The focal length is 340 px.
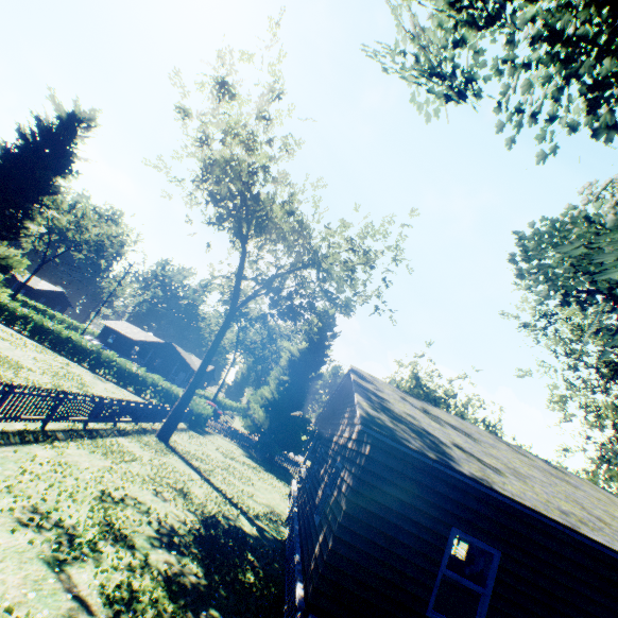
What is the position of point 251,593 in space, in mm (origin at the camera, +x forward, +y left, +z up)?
(8031, 1382, -6786)

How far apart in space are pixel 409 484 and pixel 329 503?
7.73 ft

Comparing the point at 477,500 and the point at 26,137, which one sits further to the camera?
the point at 26,137

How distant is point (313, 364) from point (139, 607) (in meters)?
26.1

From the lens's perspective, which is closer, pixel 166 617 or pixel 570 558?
pixel 166 617

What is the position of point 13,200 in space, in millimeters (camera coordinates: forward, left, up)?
(27003, 23556, 8644)

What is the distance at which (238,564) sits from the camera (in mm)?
9074

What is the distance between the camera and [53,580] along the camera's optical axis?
5.44m

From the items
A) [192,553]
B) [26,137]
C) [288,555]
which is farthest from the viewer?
[26,137]

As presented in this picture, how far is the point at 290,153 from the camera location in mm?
18833

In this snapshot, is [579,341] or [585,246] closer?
[585,246]

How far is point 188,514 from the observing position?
1074 cm

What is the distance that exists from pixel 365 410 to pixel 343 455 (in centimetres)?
318

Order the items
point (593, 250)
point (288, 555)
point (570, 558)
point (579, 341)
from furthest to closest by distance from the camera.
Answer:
1. point (579, 341)
2. point (288, 555)
3. point (593, 250)
4. point (570, 558)

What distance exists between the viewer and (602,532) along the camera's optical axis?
6.28m

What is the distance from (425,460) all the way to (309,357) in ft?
84.7

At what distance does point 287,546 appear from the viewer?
1213 cm

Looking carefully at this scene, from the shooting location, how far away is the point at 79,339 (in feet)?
106

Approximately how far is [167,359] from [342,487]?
60.3m

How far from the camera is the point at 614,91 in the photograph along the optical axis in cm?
784

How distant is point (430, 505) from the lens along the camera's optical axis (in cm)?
689

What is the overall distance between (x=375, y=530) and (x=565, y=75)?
9.63 meters

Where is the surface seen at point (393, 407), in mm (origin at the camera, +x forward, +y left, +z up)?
(8723, -2169, -2533)
